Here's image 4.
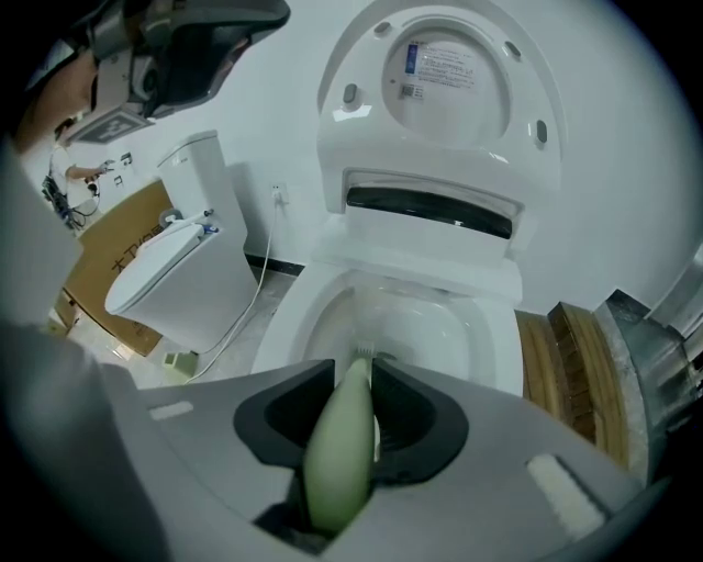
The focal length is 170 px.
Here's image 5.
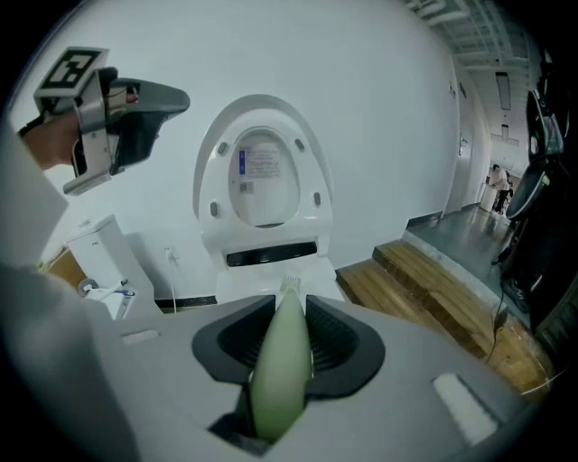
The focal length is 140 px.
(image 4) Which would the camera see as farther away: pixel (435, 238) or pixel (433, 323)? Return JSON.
{"answer": "pixel (433, 323)"}
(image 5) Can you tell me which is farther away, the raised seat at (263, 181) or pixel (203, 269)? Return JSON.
{"answer": "pixel (203, 269)"}
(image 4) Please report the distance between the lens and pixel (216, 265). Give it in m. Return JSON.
{"answer_m": 0.490}
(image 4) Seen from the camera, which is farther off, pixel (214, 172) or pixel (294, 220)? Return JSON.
{"answer": "pixel (294, 220)"}
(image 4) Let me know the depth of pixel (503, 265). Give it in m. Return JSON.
{"answer_m": 0.241}
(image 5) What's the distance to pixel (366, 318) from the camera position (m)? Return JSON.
{"answer_m": 0.064}
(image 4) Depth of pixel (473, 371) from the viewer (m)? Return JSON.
{"answer_m": 0.212}
